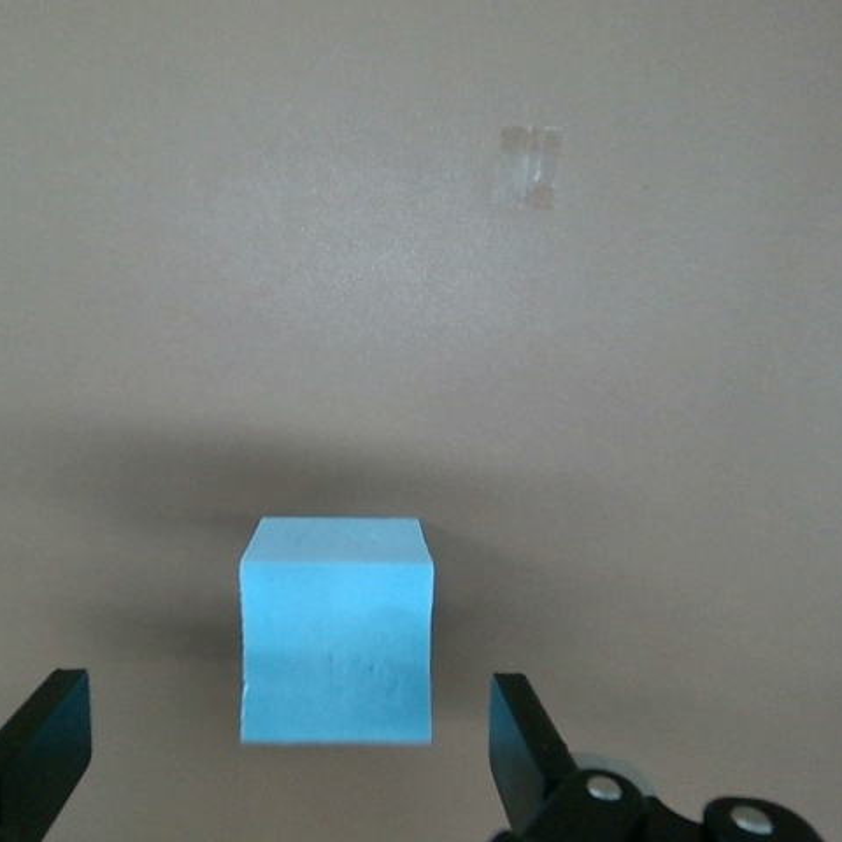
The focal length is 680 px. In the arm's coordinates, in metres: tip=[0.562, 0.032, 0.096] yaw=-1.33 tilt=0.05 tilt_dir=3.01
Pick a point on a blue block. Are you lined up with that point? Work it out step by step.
Blue block: pixel (341, 632)
Spot straight below the gripper: (304, 610)
Error right in the image ≈ 0.012 m
Error up in the image ≈ -0.007 m
Image right, in the arm's axes = (cos(yaw), sin(yaw)) = (cos(-1.33), sin(-1.33)) = (0.238, -0.971)
Image up, in the arm's axes = (-sin(yaw), cos(yaw)) = (0.971, 0.238)
Move = error right · image right + error up · image up = 0.012 · (0.238, -0.971) + (-0.007) · (0.971, 0.238) = (-0.004, -0.013) m
Target = tip + move = (0.562, 0.032) + (-0.004, -0.013) = (0.558, 0.019) m
Length of the move = √((-0.004)² + (-0.013)²) = 0.014 m
Lined up (within 0.02 m)? 0.014 < 0.02, so yes
